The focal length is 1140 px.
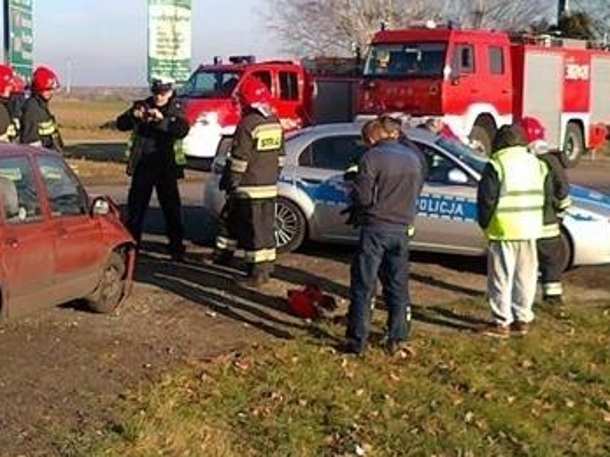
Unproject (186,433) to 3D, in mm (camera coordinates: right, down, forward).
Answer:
(-652, 1130, 6232)

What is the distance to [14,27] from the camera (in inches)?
1017

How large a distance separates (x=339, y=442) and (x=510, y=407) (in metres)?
1.36

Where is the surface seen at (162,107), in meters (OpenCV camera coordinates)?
(-1.43, -1.21, 11.35)

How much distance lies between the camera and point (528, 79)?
23.6 meters

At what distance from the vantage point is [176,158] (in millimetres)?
11586

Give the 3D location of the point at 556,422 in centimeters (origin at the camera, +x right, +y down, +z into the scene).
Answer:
(150, 117, 699)

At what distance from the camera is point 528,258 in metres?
9.19

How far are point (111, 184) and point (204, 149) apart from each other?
2.34 meters

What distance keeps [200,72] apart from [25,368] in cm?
1748

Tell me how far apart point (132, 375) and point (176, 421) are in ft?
3.78

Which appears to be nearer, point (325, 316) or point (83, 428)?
point (83, 428)

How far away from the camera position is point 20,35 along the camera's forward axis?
26321mm

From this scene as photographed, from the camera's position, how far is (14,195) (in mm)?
7719

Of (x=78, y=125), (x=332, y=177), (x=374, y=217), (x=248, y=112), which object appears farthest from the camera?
(x=78, y=125)

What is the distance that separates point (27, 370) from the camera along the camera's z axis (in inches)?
291

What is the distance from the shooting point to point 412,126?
12.5 metres

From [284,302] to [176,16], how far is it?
27.7 m

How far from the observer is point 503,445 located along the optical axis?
6494 millimetres

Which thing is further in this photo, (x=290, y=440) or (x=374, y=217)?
(x=374, y=217)

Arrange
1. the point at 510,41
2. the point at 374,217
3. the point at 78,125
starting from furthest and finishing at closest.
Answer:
the point at 78,125
the point at 510,41
the point at 374,217

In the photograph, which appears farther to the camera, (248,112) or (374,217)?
(248,112)

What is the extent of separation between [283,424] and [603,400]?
2187 millimetres
